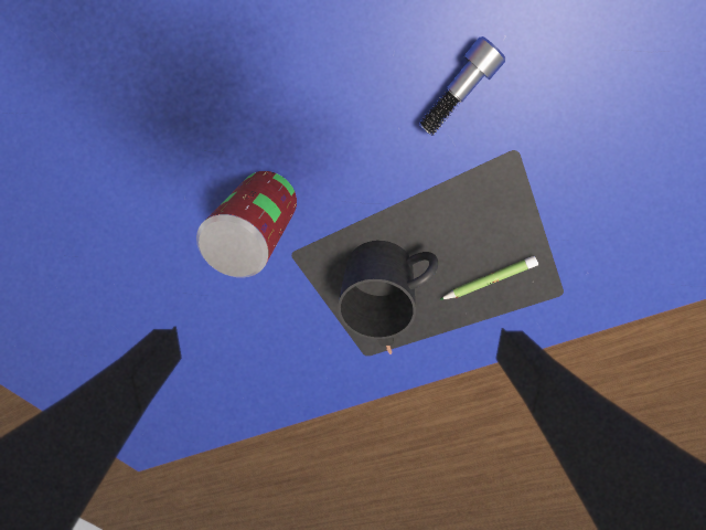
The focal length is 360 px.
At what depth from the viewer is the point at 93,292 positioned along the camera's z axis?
0.537 metres

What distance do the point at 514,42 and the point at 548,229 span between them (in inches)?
7.82

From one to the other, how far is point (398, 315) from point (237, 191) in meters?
0.229

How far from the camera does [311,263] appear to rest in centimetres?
46.9

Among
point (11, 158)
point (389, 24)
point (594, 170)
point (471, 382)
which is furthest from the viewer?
point (471, 382)

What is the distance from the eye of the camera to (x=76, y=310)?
56.3cm

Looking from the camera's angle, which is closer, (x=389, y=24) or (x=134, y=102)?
(x=389, y=24)

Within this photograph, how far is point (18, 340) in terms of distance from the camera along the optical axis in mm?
618

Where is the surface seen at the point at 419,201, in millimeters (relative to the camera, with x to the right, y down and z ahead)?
(76, -72, 408)

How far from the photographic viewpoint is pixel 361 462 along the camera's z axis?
8.084 ft

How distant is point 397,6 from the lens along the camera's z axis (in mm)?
312

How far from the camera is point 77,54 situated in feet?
1.178

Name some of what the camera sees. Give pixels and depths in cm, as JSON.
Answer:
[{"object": "can", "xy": [247, 225], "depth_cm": 30.9}, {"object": "marker", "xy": [492, 277], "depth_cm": 44.1}, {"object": "bolt", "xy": [475, 69], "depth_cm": 31.1}, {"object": "key", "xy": [386, 343], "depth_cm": 53.0}, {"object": "mug", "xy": [381, 299], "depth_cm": 47.5}]

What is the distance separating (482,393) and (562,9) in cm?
196.7

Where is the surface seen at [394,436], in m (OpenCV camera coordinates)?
(0.260, 1.079, 2.262)

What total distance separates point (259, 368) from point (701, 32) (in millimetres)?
647

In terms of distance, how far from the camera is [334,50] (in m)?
0.335

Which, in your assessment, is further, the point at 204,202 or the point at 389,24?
the point at 204,202
